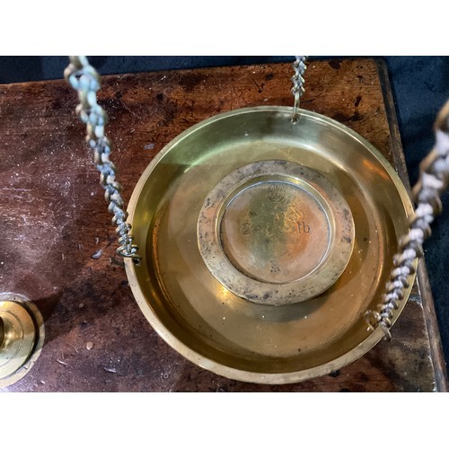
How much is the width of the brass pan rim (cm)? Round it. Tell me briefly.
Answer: About 17 centimetres.
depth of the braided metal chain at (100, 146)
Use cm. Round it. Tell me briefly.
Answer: Around 35 centimetres.
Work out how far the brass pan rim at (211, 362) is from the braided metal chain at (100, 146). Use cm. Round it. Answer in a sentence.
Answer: The distance is about 15 centimetres.
